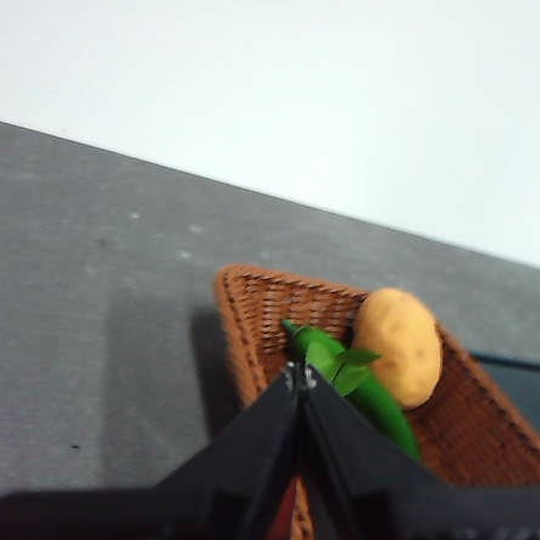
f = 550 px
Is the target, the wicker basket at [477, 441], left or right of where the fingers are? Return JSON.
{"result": "right"}

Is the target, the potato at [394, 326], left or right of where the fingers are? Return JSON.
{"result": "right"}

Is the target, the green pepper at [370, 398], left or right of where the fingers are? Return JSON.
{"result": "right"}

